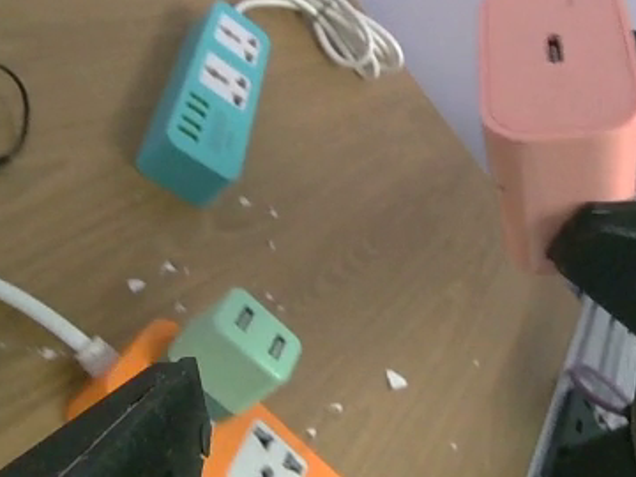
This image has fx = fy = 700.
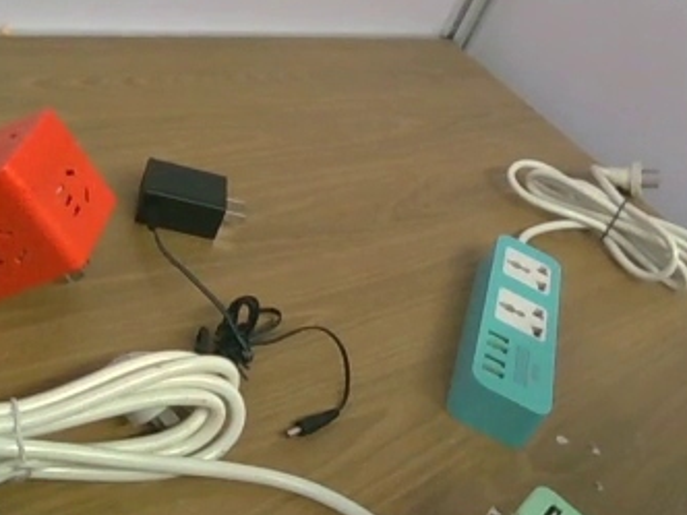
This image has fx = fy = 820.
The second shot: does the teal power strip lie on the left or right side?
right

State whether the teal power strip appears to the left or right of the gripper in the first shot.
left

